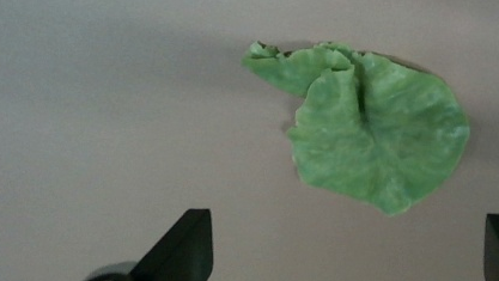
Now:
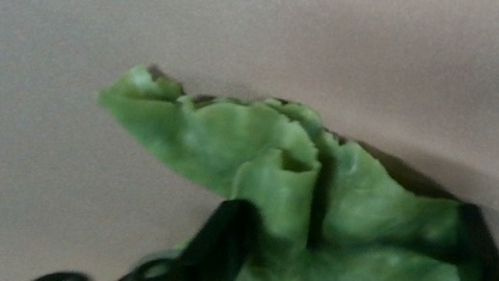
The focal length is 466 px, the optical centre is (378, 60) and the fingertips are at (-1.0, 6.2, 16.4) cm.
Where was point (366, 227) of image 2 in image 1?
[386, 94]
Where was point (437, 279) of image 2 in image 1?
[431, 116]
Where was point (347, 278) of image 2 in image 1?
[384, 124]
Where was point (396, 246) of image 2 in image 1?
[407, 101]
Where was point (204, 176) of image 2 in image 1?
[297, 90]
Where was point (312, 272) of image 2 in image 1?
[364, 124]
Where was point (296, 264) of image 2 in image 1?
[354, 118]
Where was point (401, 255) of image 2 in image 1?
[410, 106]
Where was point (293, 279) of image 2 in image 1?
[356, 126]
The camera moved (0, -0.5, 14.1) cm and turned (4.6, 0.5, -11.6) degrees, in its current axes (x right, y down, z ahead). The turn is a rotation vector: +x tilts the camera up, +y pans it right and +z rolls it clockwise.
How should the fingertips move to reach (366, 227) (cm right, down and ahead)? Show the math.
In image 1: (386, 94)
Lens distortion: small
Corrected for the turn = (386, 94) rotated by (-4.6, -0.5, 11.6) degrees = (371, 132)
Disparity in y = 132 - 227 = -95 px
Pixels from centre = 132 - 60 = 72 px
Depth = (focal length * move down - pixels from centre * move ahead) / disparity = (466 * (-0.5) - 72 * 14.1) / (-95) = (-233 - 1015.2) / (-95) = -1248.2 / (-95) = 13.1 cm
Right of the camera = (x - centre x) * depth / focal length = (366 - 378) * 13.1 / 466 = -0.3 cm
Down from the camera = (y - centre y) * depth / focal length = (227 - 60) * 13.1 / 466 = 4.7 cm
From the fingertips = (right, down, depth) - fingertips = (-0.3, 4.7, 13.1) - (-1.0, 6.2, 16.4) = (0.7, -1.5, -3.3) cm
Would closing now pinch that exact spot? maybe
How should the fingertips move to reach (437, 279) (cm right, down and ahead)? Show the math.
In image 1: (431, 116)
Lens distortion: small
Corrected for the turn = (431, 116) rotated by (-4.6, -0.5, 11.6) degrees = (411, 163)
Disparity in y = 163 - 279 = -116 px
Pixels from centre = 163 - 60 = 103 px
Depth = (focal length * move down - pixels from centre * move ahead) / disparity = (466 * (-0.5) - 103 * 14.1) / (-116) = (-233 - 1452.3) / (-116) = -1685.3 / (-116) = 14.5 cm
Right of the camera = (x - centre x) * depth / focal length = (437 - 378) * 14.5 / 466 = 1.8 cm
Down from the camera = (y - centre y) * depth / focal length = (279 - 60) * 14.5 / 466 = 6.8 cm
From the fingertips = (right, down, depth) - fingertips = (1.8, 6.8, 14.5) - (-1.0, 6.2, 16.4) = (2.8, 0.6, -1.9) cm
Would closing now pinch that exact spot? maybe
